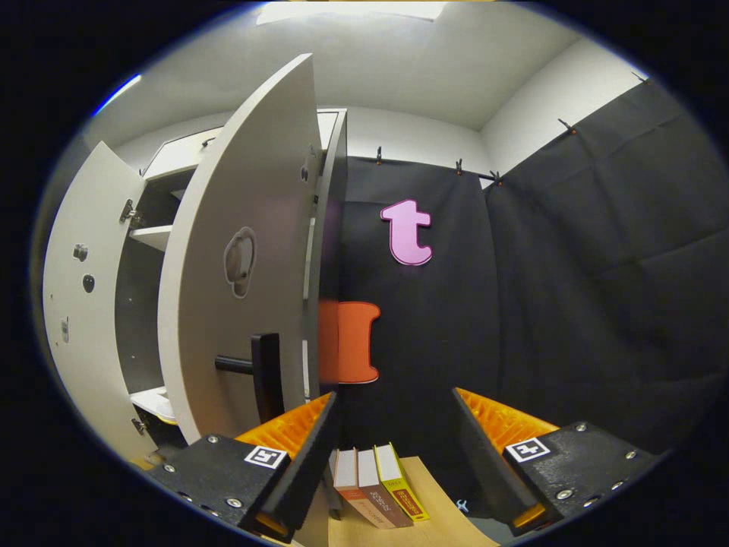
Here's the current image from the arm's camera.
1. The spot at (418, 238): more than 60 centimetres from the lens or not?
Yep.
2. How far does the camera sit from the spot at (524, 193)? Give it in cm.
It's 74.7 centimetres away.
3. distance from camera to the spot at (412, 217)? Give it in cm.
I'd say 87.3 centimetres.
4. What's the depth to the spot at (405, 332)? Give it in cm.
76.4 centimetres, roughly.
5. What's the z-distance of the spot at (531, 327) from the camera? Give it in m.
It's 0.631 metres away.
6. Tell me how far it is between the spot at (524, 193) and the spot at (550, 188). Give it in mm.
The distance is about 139 millimetres.
